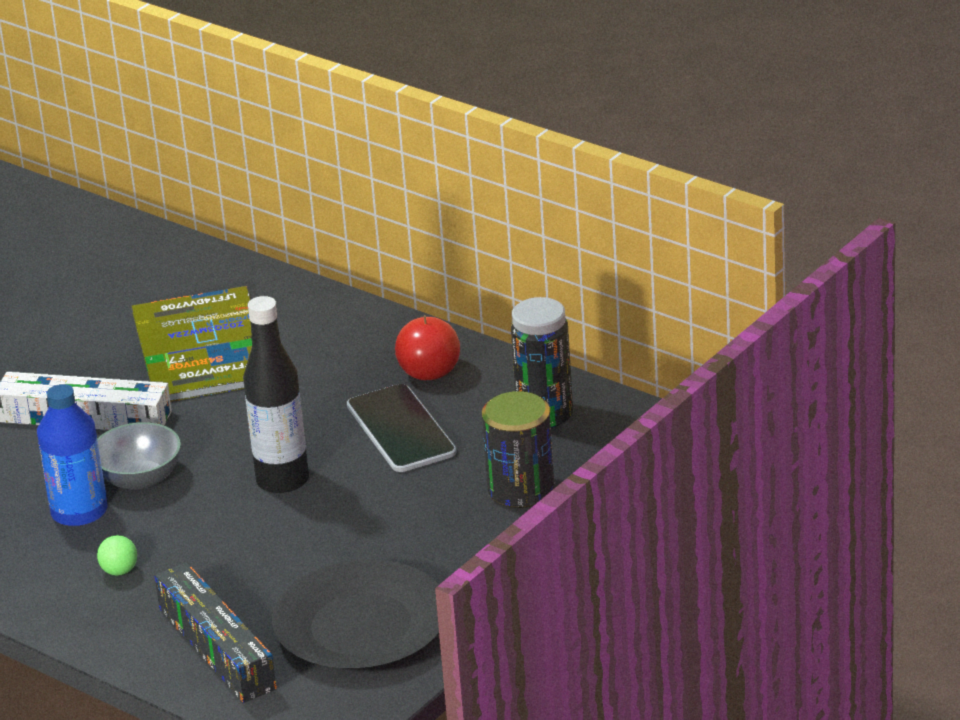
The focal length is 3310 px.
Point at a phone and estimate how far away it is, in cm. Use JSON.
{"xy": [401, 428], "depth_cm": 376.8}
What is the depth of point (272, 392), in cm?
361.7
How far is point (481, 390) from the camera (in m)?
3.837
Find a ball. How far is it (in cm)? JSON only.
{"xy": [117, 555], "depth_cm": 355.5}
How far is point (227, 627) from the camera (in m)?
3.417
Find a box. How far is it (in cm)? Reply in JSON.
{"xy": [91, 397], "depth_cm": 380.3}
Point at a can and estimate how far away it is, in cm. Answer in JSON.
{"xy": [518, 449], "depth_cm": 359.0}
